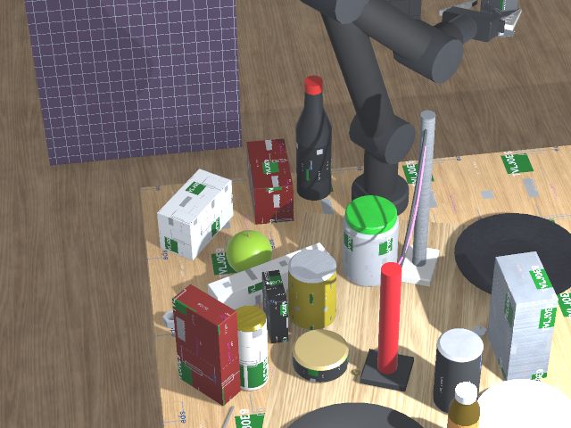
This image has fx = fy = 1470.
[INFO] sensor-to-can at 320,356 distance: 2.20 m
[INFO] more distant of pixel 328,167 / pixel 305,21: pixel 305,21
[INFO] real distance the jar at 368,239 to the can at 320,356: 0.21 m
[INFO] the jar at 368,239 camera range: 2.29 m
[INFO] farther from lens, pixel 172,53 or pixel 242,409: pixel 172,53
[INFO] which farther the box at 195,214 or pixel 194,81: pixel 194,81
[INFO] nearer of pixel 107,312 and pixel 493,207: pixel 493,207
